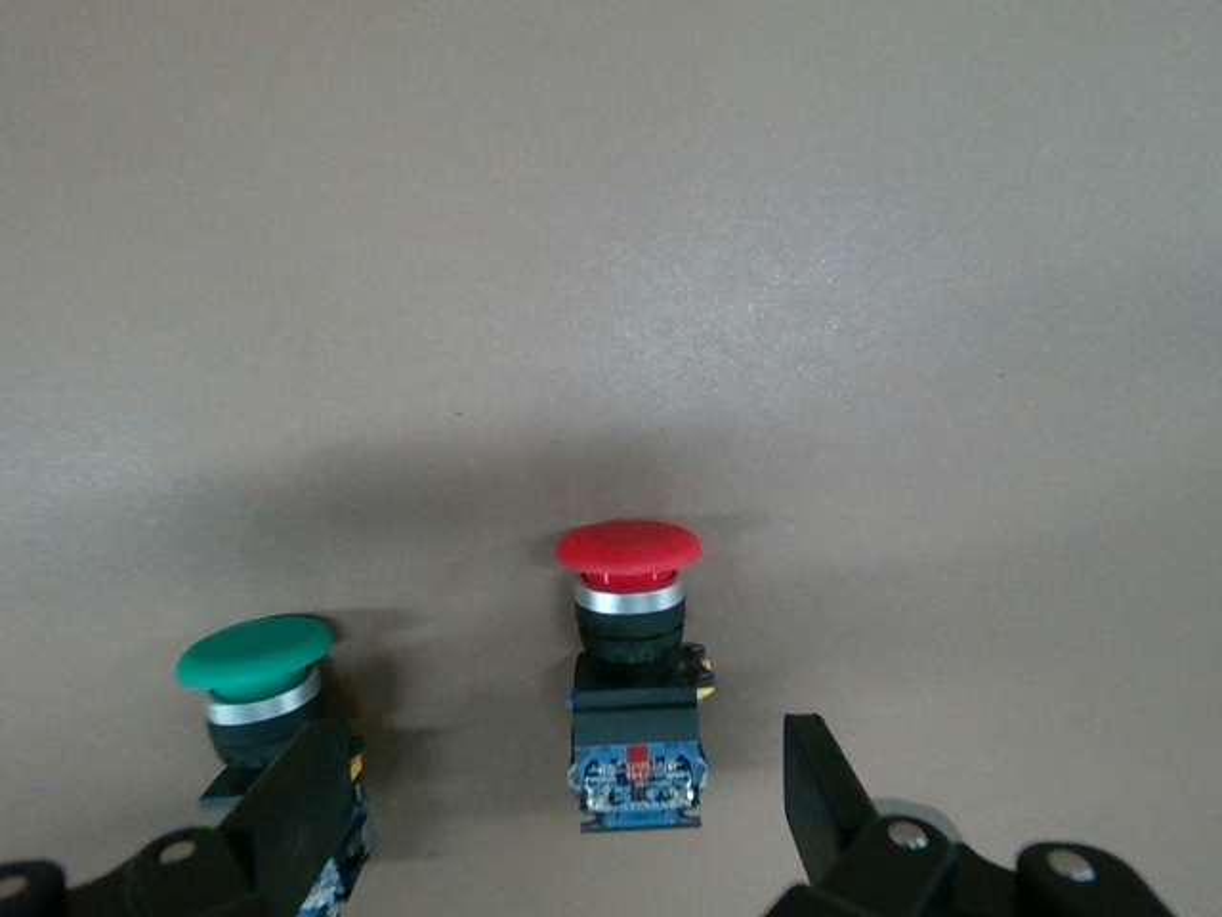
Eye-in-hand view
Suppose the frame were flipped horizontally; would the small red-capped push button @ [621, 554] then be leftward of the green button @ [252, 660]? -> yes
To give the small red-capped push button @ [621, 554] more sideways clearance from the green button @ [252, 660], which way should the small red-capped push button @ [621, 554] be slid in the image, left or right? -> right
